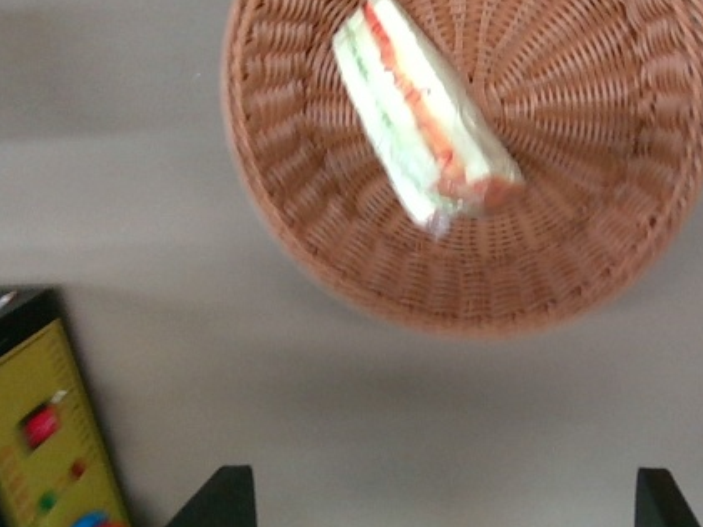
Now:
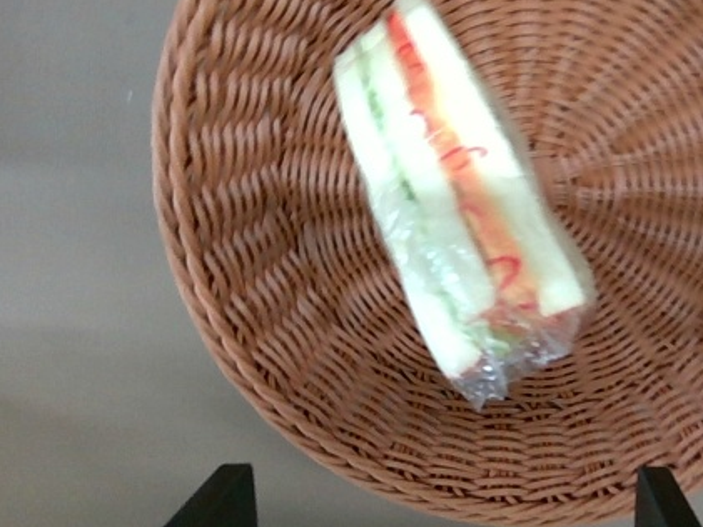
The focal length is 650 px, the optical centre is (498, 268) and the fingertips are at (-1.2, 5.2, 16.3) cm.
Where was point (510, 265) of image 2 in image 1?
[447, 155]
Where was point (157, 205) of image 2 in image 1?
[232, 147]
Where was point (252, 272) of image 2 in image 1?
[298, 184]
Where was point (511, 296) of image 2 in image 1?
[450, 172]
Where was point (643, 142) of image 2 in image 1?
[545, 69]
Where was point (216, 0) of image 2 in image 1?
[253, 10]
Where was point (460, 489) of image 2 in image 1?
[450, 313]
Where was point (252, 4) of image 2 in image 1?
[275, 8]
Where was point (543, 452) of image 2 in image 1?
[504, 286]
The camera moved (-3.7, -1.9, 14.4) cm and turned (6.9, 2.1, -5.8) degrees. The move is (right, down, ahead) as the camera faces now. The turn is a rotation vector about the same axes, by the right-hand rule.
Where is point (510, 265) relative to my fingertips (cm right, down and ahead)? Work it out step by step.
In image 1: (447, 155)
Lens distortion: small
Corrected for the turn = (447, 155) rotated by (-6.9, -2.1, 5.8) degrees = (431, 228)
Disparity in x = 431 − 510 = -79 px
Pixels from centre = 431 − 498 = -67 px
Depth = (focal length × move right − pixels from centre × move ahead) ÷ disparity = (650 × (-3.7) − (-67) × 14.4) ÷ (-79) = (-2405 − (-964.8)) ÷ (-79) = -1440.2 ÷ (-79) = 18.2 cm
Right of the camera = (x − centre x) × depth ÷ focal length = (510 − 498) × 18.2 ÷ 650 = 0.3 cm
Down from the camera = (y − centre y) × depth ÷ focal length = (265 − 268) × 18.2 ÷ 650 = -0.1 cm
From the fingertips = (right, down, depth) − fingertips = (0.3, -0.1, 18.2) − (-1.2, 5.2, 16.3) = (1.5, -5.3, 1.9) cm
If I closed now, would that point be between the fingertips? no
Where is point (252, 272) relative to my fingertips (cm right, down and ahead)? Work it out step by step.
In image 1: (298, 184)
Lens distortion: small
Corrected for the turn = (298, 184) rotated by (-6.9, -2.1, 5.8) degrees = (279, 241)
Disparity in y = 241 − 272 = -31 px
Pixels from centre = 241 − 268 = -27 px
Depth = (focal length × move down − pixels from centre × move ahead) ÷ disparity = (650 × (-1.9) − (-27) × 14.4) ÷ (-31) = (-1235 − (-388.8)) ÷ (-31) = -846.2 ÷ (-31) = 27.3 cm
Right of the camera = (x − centre x) × depth ÷ focal length = (252 − 498) × 27.3 ÷ 650 = -10.3 cm
Down from the camera = (y − centre y) × depth ÷ focal length = (272 − 268) × 27.3 ÷ 650 = 0.2 cm
From the fingertips = (right, down, depth) − fingertips = (-10.3, 0.2, 27.3) − (-1.2, 5.2, 16.3) = (-9.1, -5.0, 11.0) cm
If I closed now, would that point be between the fingertips? no
